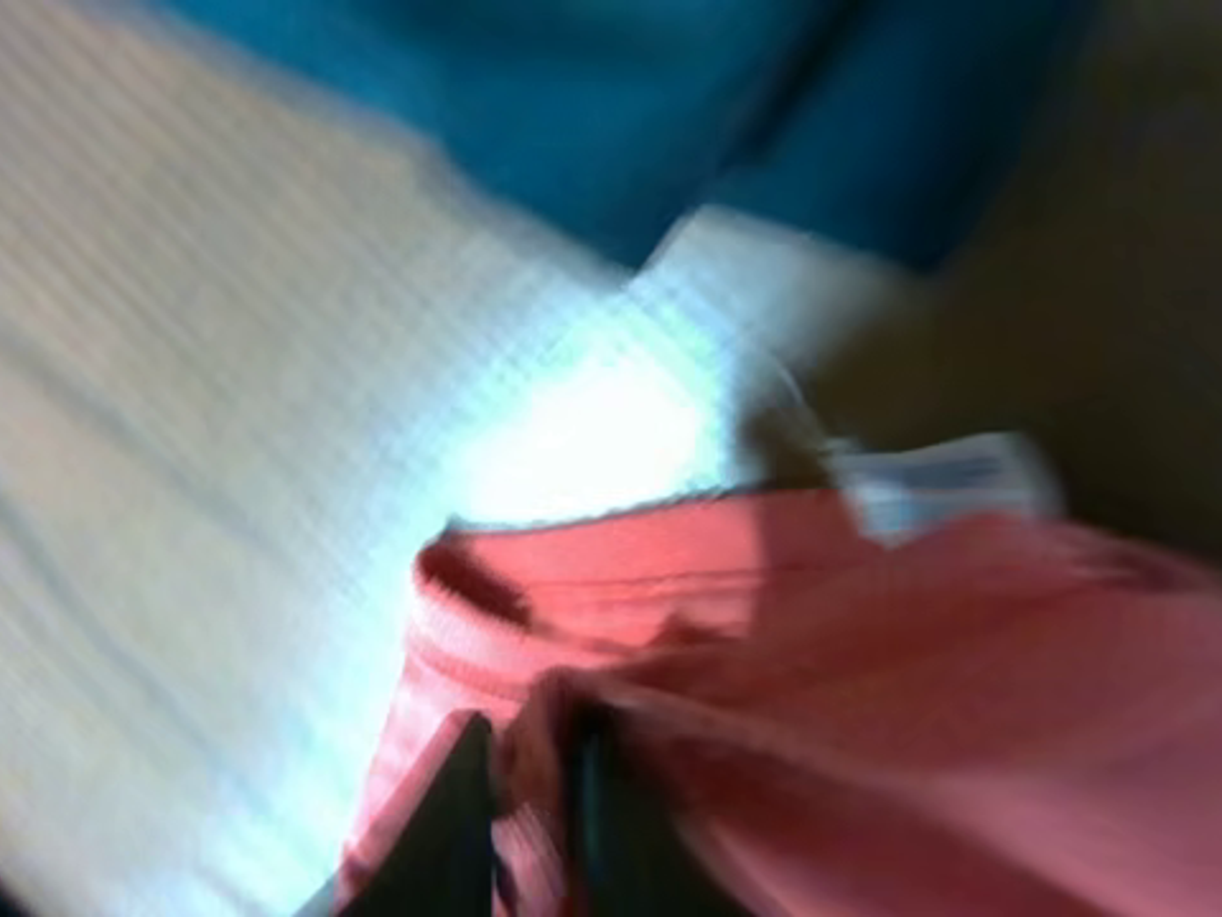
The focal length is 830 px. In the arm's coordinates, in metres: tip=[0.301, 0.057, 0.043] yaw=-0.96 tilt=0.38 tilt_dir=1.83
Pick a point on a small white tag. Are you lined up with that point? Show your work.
Small white tag: pixel (971, 475)
Going straight down, the gripper lands at: (640, 568)
Error right in the image ≈ 0.048 m
Error up in the image ≈ 0.023 m
Image right, in the arm's axes = (cos(yaw), sin(yaw)) = (cos(-0.96), sin(-0.96)) = (0.574, -0.819)
Image up, in the arm's axes = (-sin(yaw), cos(yaw)) = (0.819, 0.574)
Move = error right · image right + error up · image up = 0.048 · (0.574, -0.819) + 0.023 · (0.819, 0.574) = (0.046, -0.026) m
Target = tip + move = (0.301, 0.057) + (0.046, -0.026) = (0.347, 0.031) m
Length of the move = √(0.046² + (-0.026)²) = 0.053 m
Lined up (within 0.02 m)? 0.053 ≥ 0.02, so no
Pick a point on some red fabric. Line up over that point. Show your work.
Red fabric: pixel (986, 722)
Going straight down, the gripper lands at: (640, 568)
Error right in the image ≈ 0.054 m
Error up in the image ≈ -0.008 m
Image right, in the arm's axes = (cos(yaw), sin(yaw)) = (cos(-0.96), sin(-0.96)) = (0.574, -0.819)
Image up, in the arm's axes = (-sin(yaw), cos(yaw)) = (0.819, 0.574)
Move = error right · image right + error up · image up = 0.054 · (0.574, -0.819) + (-0.008) · (0.819, 0.574) = (0.024, -0.049) m
Target = tip + move = (0.301, 0.057) + (0.024, -0.049) = (0.325, 0.008) m
Length of the move = √(0.024² + (-0.049)²) = 0.055 m
Lined up before moving (within 0.02 m)? 0.055 ≥ 0.02, so no
